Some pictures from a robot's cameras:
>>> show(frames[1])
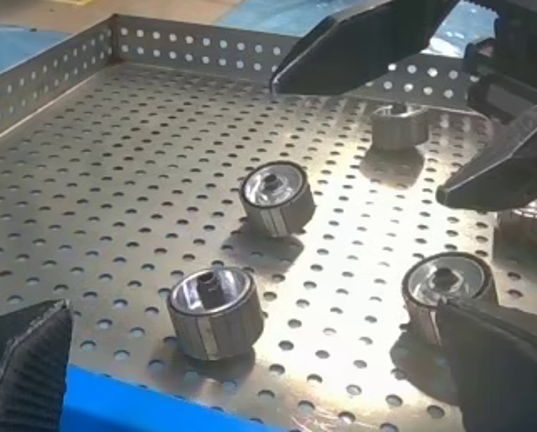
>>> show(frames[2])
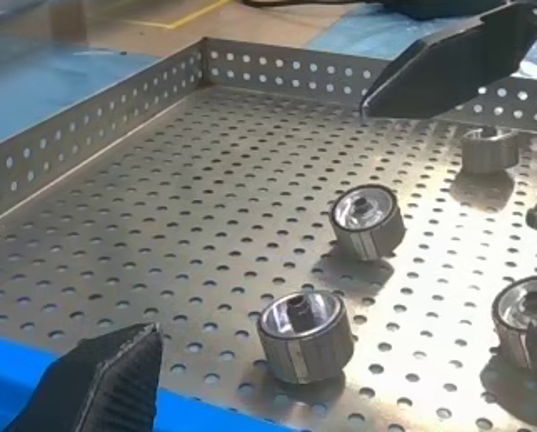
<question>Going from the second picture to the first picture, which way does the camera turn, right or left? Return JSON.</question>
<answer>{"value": "right"}</answer>
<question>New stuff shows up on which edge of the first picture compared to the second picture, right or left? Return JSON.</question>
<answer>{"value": "right"}</answer>
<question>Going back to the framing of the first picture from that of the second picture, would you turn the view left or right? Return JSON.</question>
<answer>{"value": "right"}</answer>
